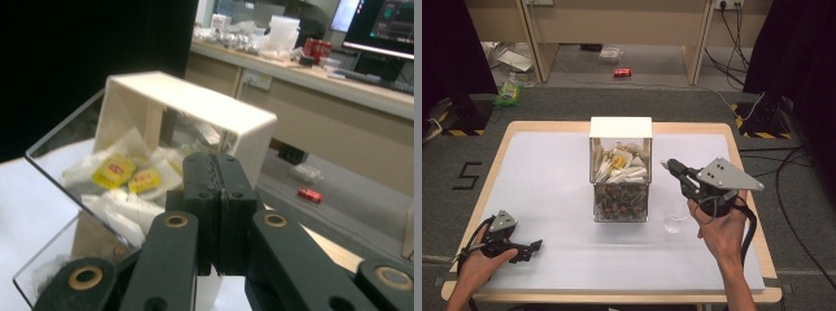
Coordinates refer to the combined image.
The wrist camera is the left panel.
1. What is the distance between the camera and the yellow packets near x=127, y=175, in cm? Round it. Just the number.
24
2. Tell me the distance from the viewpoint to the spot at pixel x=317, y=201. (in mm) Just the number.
1739
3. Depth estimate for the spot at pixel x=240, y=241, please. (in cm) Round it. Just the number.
8
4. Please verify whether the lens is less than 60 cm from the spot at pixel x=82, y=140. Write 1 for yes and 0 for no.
1
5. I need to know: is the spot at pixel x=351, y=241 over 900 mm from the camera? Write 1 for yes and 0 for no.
1
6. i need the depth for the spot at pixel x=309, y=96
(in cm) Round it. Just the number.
150
